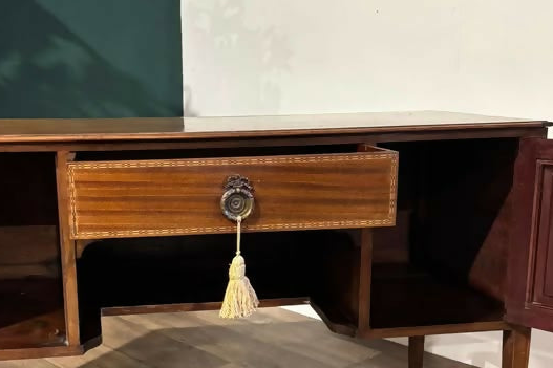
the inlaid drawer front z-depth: 5 feet
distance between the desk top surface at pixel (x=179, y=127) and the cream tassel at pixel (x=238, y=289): 1 foot
